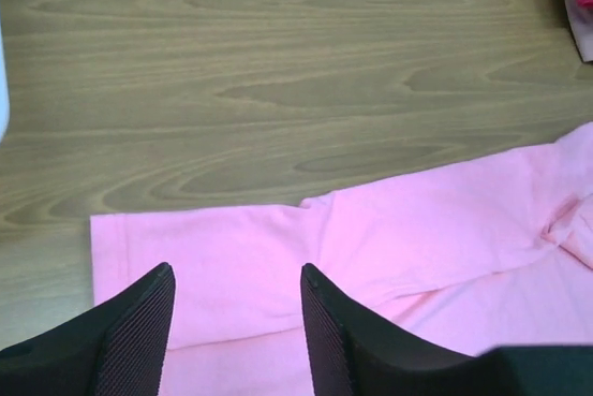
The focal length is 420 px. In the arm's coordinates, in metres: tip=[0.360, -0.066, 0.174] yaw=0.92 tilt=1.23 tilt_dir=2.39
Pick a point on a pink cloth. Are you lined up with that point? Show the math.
Pink cloth: at (470, 252)
Spot straight below the gripper: (185, 318)
Error right in the image ≈ 0.247 m
Error up in the image ≈ 0.064 m
Image right, in the arm's axes = (cos(yaw), sin(yaw)) = (cos(0.92), sin(0.92)) = (0.606, 0.796)
Image up, in the arm's axes = (-sin(yaw), cos(yaw)) = (-0.796, 0.606)
Move = error right · image right + error up · image up = 0.247 · (0.606, 0.796) + 0.064 · (-0.796, 0.606) = (0.099, 0.235) m
Target = tip + move = (0.360, -0.066) + (0.099, 0.235) = (0.459, 0.169) m
Length of the move = √(0.099² + 0.235²) = 0.255 m
Lined up (within 0.02 m)? 0.255 ≥ 0.02, so no
